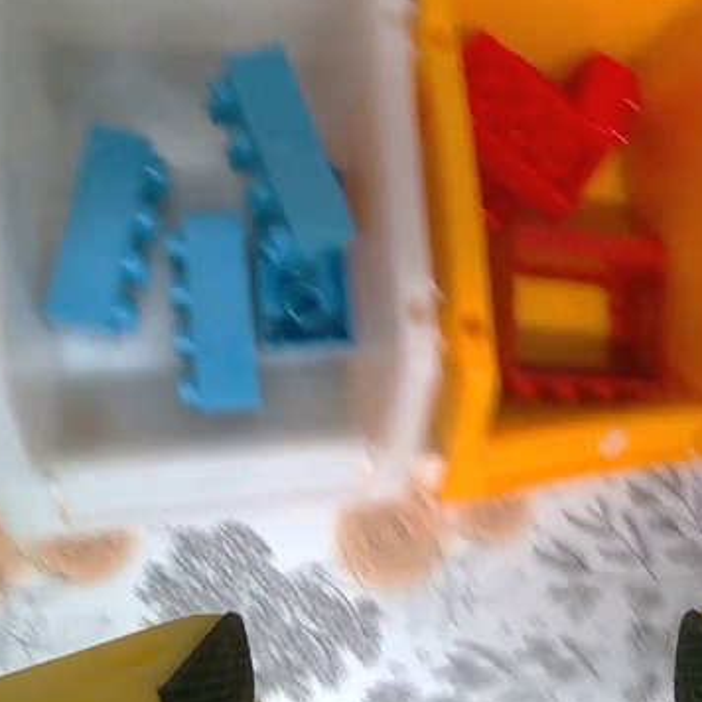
Euclidean distance, fingertips → the white bin at (186, 466)?
I estimate 15.5 cm.
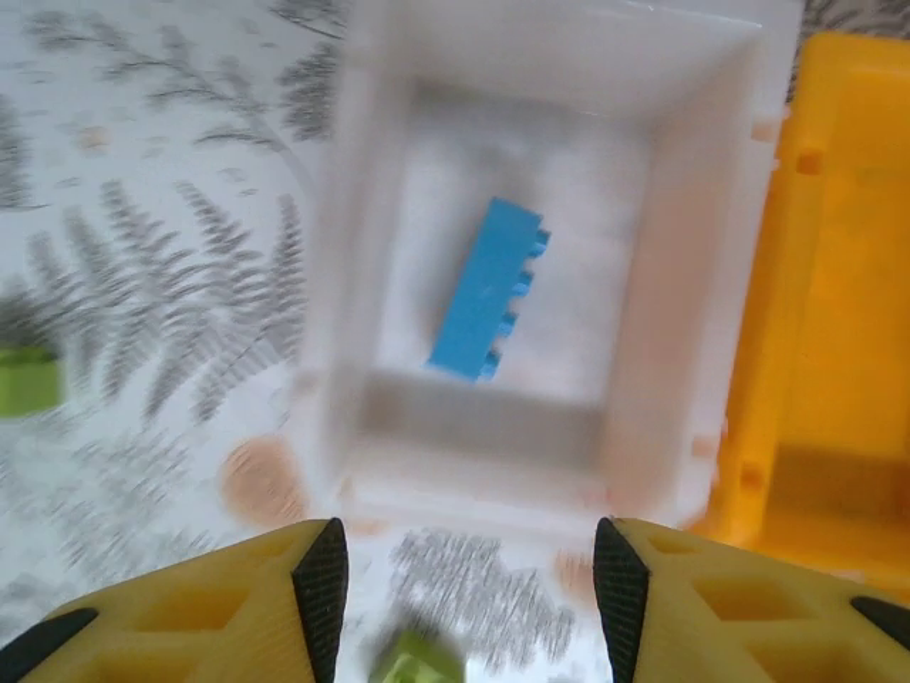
Euclidean distance, fingertips → the orange-yellow plastic bin at (839, 283)?
I estimate 21.2 cm.
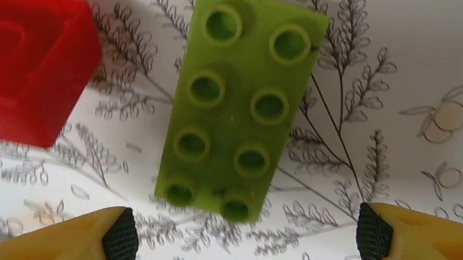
Euclidean distance, fingertips → the red brick at (12, 84)?
I estimate 6.3 cm.
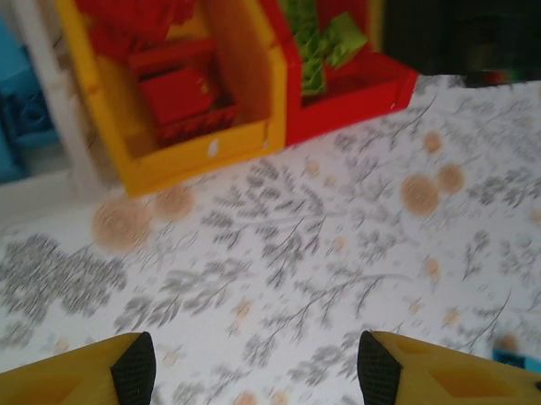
Euclidean distance, fingertips → the white container at (52, 98)?
I estimate 17.5 cm.
